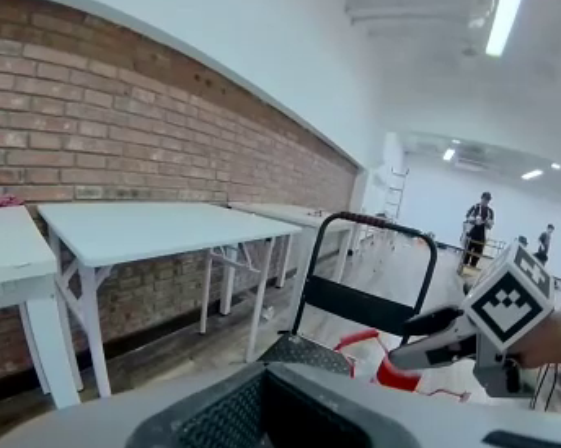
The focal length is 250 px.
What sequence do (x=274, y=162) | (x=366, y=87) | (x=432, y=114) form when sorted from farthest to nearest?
(x=432, y=114) → (x=366, y=87) → (x=274, y=162)

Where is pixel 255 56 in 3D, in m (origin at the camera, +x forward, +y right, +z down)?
(1.179, -0.120, -0.892)

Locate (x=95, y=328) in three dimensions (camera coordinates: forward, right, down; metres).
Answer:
(0.444, -0.423, 0.234)

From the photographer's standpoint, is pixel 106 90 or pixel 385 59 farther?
pixel 385 59

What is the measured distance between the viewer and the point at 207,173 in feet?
4.184

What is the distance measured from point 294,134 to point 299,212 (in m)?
0.768

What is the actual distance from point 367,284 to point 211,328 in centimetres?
198.4

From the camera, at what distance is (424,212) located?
504.7 cm

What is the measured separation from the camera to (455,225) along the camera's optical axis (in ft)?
15.595

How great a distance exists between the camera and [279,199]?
198.7 cm

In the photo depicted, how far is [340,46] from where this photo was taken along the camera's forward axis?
6.726ft

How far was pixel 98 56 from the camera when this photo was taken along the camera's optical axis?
0.673 meters

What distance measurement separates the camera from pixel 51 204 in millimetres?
650

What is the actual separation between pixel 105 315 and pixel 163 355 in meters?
0.363

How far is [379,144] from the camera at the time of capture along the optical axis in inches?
146.01

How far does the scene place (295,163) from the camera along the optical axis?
208.5cm

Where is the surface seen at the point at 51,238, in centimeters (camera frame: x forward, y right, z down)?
(58.4, -70.8, 3.1)

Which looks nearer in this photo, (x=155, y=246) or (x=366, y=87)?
(x=155, y=246)

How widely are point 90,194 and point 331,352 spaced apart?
1.241 metres

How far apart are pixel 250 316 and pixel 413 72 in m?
4.095

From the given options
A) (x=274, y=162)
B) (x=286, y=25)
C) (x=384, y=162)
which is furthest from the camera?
(x=384, y=162)

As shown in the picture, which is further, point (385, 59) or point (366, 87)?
point (385, 59)

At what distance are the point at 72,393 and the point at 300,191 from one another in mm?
2155
